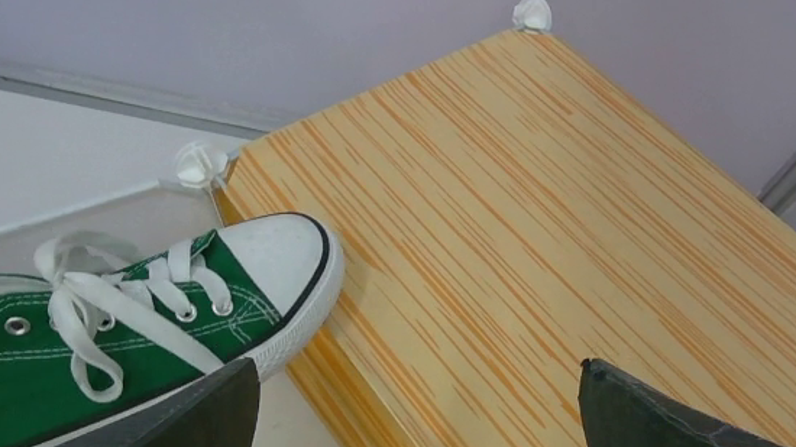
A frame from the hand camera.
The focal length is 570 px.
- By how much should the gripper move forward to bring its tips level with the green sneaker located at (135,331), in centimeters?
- Around 7 centimeters.
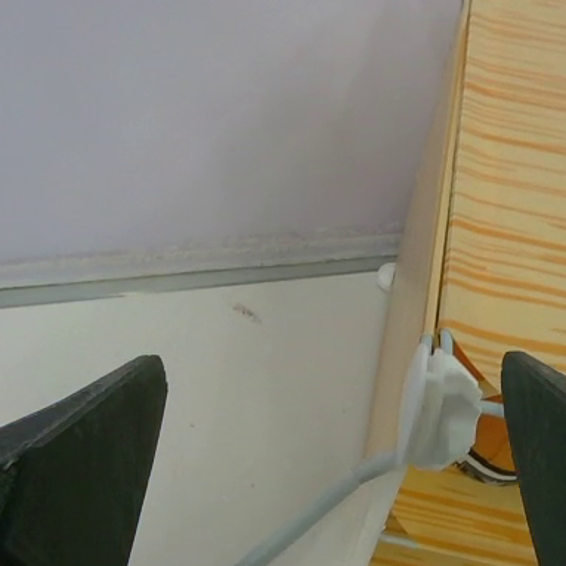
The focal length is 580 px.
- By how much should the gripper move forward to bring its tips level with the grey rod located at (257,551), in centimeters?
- Around 4 centimeters.
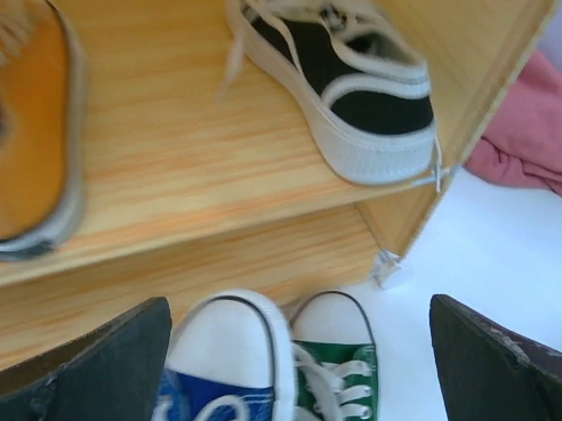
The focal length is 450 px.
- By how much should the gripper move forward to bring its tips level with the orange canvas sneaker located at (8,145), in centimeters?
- Around 11 centimeters.
